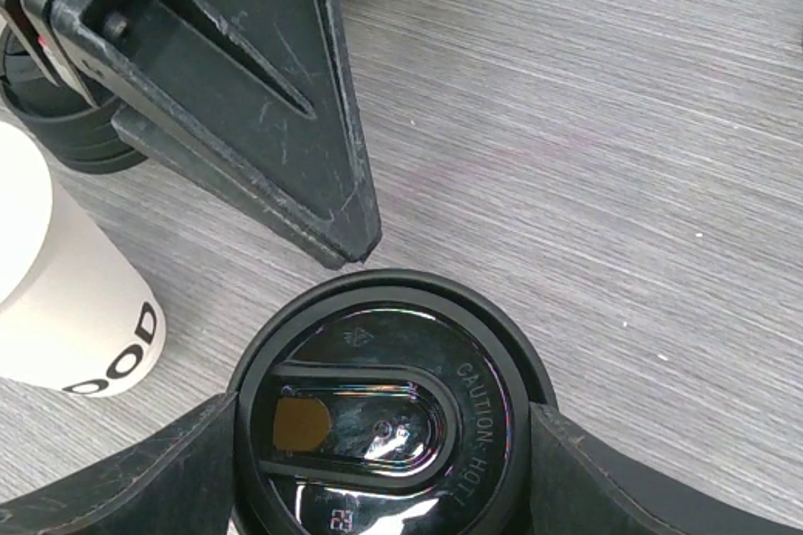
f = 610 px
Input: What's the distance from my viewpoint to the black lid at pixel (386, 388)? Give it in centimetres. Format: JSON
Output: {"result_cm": 14.2}
